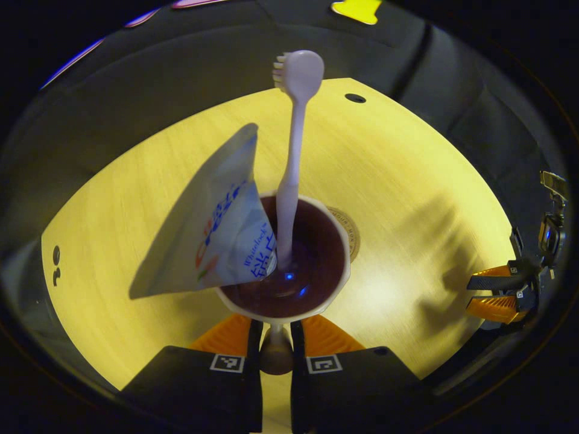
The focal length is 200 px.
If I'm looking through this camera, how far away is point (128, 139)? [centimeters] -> 25.7
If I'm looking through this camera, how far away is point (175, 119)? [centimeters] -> 29.8
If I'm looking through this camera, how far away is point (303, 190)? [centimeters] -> 25.9
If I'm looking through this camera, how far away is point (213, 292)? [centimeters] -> 20.2
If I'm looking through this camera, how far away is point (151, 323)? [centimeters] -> 17.1
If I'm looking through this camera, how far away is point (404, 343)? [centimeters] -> 17.2
